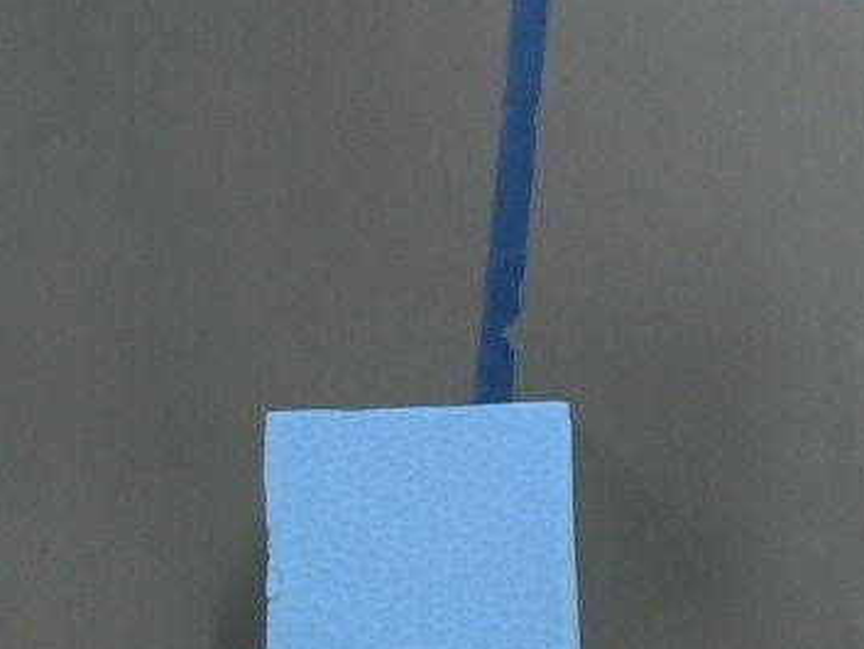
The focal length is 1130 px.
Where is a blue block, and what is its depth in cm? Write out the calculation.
Location: (422, 564)
Opposite edges: (270, 564), (573, 564)
Span in the image = 573 - 270 = 303 px
Actual span: about 6.3 cm
Depth = focal length * actual span / span in the image = 1130 * 6.3 / 303 = 23.5 cm
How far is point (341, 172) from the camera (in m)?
0.29
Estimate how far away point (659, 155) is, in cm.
29.0
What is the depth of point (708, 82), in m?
0.29
